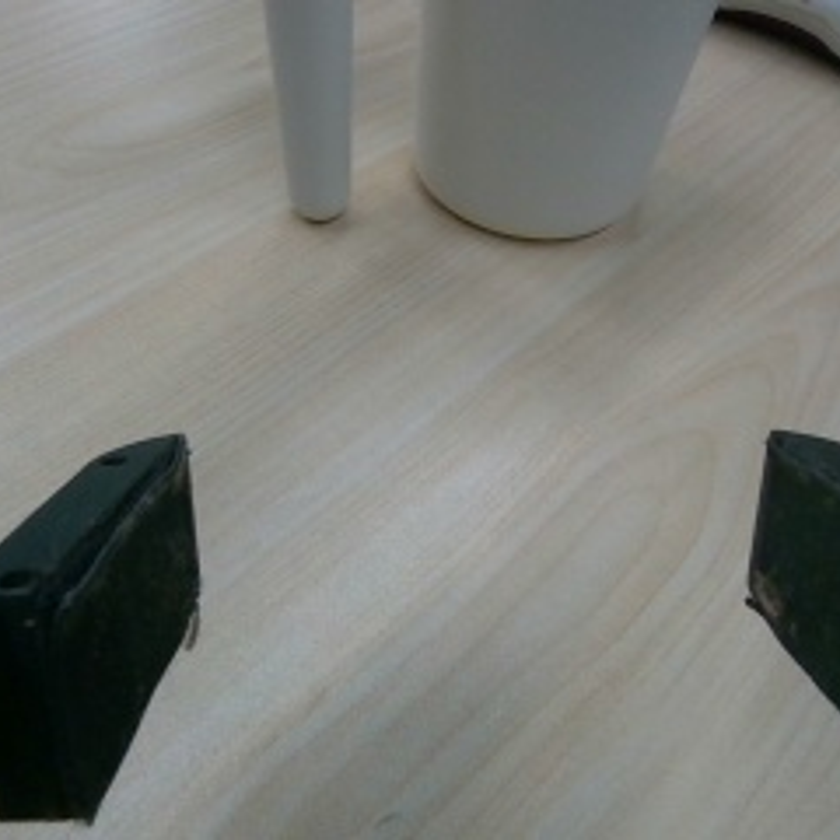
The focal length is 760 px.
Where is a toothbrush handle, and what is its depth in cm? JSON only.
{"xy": [309, 106], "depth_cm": 18.4}
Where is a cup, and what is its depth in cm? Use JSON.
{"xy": [551, 106], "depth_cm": 18.4}
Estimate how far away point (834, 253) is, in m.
0.229
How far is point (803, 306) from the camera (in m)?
0.212
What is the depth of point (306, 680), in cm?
13.6
